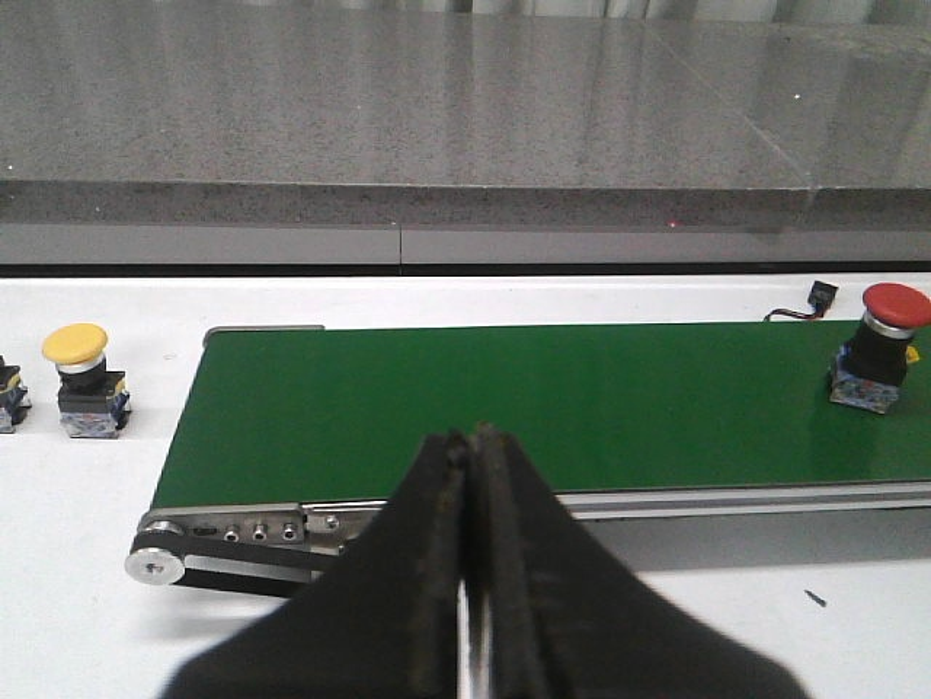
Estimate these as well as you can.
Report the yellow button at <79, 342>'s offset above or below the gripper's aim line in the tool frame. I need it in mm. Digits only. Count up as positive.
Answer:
-103
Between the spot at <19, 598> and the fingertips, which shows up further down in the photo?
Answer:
the spot at <19, 598>
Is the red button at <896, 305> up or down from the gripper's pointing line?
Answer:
down
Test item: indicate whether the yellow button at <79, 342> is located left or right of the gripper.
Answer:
left
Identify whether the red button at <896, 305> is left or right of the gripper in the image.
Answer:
right
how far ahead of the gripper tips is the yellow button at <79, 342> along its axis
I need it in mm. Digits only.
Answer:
333
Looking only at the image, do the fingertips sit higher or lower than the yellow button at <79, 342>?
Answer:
lower
